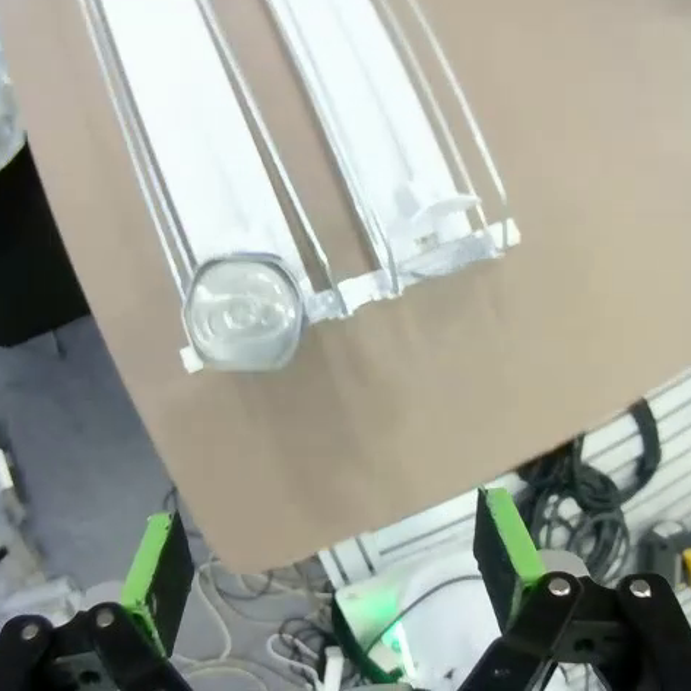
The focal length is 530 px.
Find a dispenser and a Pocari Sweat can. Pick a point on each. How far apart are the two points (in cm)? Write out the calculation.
Dispenser: at (382, 149), depth: about 33.3 cm
Pocari Sweat can: at (244, 311), depth: about 21.3 cm
Difference in the image plane: about 14.3 cm
Depth difference = 33.3 - 21.3 = 12.0 cm
Total distance = sqrt(difference in the image plane^2 + depth difference^2) = sqrt(14.3^2 + 12.0^2) = 18.7 cm
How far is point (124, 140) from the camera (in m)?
0.331
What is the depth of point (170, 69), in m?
0.320
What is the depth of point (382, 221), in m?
0.340
